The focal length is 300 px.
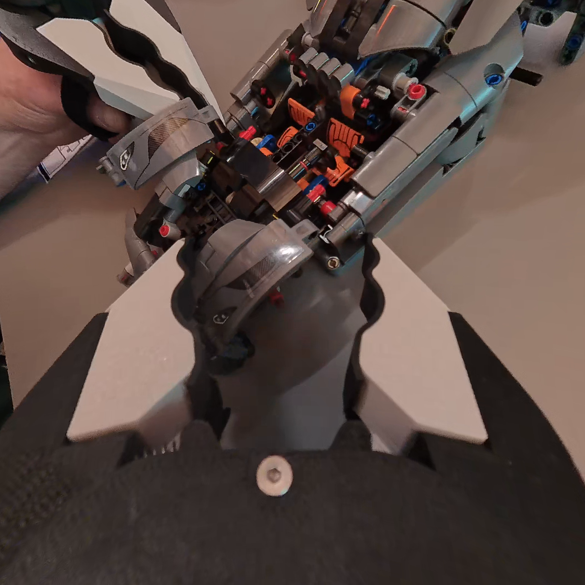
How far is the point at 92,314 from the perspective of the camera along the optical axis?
213mm

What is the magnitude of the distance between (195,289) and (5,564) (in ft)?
0.33

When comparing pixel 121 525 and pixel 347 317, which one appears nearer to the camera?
pixel 121 525

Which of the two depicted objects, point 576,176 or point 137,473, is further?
point 576,176

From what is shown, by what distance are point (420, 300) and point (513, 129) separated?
125mm

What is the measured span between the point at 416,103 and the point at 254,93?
0.09 m

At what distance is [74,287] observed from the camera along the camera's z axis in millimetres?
228

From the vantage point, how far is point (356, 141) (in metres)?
0.14

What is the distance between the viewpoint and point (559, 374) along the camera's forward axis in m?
0.12

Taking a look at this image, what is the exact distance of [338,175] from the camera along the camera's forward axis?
14.1cm

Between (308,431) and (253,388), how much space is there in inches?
1.34

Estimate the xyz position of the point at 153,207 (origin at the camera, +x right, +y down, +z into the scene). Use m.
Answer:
(-0.077, -0.047, 0.160)

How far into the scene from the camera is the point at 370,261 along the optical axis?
0.12 metres

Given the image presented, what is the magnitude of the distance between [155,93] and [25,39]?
69 mm

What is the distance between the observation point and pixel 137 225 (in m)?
0.16

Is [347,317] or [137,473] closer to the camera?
[137,473]

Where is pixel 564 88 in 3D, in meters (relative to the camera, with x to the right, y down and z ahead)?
(0.136, -0.103, 0.150)

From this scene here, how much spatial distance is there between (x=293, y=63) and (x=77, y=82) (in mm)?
119

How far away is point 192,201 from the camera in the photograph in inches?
6.31

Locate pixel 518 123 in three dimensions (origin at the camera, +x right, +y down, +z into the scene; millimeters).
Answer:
(115, -87, 153)

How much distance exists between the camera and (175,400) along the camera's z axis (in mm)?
68
